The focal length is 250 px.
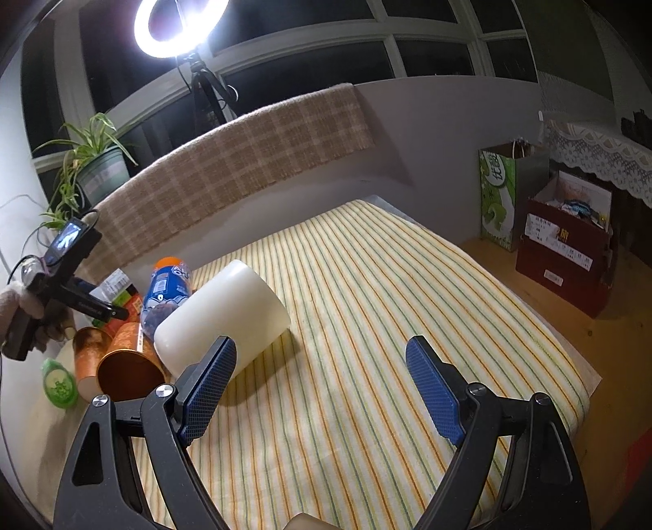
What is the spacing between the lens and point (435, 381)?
0.258ft

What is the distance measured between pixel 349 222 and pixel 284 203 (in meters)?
0.143

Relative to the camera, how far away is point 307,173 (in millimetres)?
413

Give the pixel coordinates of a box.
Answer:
[562, 253]

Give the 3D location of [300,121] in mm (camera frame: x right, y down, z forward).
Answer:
(-34, -246, 359)

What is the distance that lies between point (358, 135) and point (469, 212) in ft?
1.242

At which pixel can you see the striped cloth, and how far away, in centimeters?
[366, 326], 19.5 centimeters

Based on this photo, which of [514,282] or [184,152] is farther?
[514,282]

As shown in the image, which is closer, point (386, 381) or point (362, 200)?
point (386, 381)

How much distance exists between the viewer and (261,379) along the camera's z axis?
0.595ft

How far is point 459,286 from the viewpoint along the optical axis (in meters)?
0.192

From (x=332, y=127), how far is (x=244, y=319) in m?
0.354

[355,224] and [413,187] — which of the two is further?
[413,187]

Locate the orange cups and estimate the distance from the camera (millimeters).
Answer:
[122, 362], 176 millimeters

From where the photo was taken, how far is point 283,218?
1.438 feet

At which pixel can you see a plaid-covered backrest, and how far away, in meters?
[228, 162], 0.363 meters

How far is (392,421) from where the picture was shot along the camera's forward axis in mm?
127

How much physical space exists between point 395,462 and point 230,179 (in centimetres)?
42.4

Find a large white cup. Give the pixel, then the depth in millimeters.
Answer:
[222,314], 163 millimeters

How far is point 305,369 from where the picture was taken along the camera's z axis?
0.179 m

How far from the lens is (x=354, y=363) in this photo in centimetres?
17.1

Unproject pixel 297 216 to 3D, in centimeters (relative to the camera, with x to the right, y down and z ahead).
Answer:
(-4.2, -9.9, 44.4)
